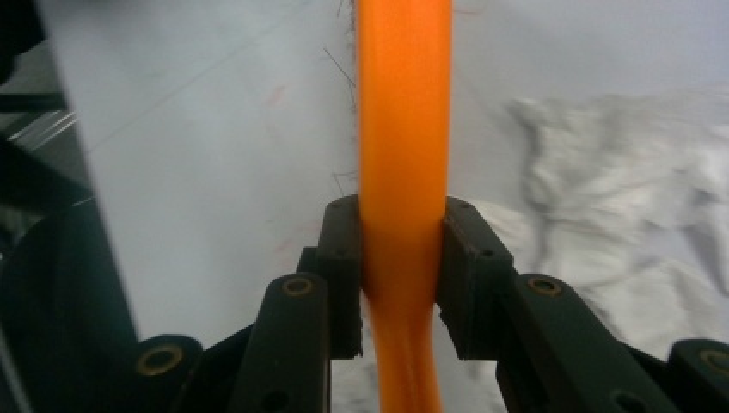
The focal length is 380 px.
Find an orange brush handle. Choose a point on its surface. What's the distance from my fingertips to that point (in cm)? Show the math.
Where the fingertips would meet: pixel (393, 228), depth ≈ 11.2 cm
Orange brush handle: pixel (403, 26), depth ≈ 8.1 cm
Forward = object depth - fingertip depth = 8.1 - 11.2 = -3.1 cm
Right of the fingertips ≈ 0.0 cm
Down from the fingertips ≈ -4.5 cm
Total distance = sqrt(forward^2 + right^2 + down^2) = sqrt((-3.1)^2 + 0.0^2 + (-4.5)^2) = 5.5 cm
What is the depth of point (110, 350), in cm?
23.9
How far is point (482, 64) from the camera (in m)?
0.173
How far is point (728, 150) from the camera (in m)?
0.141
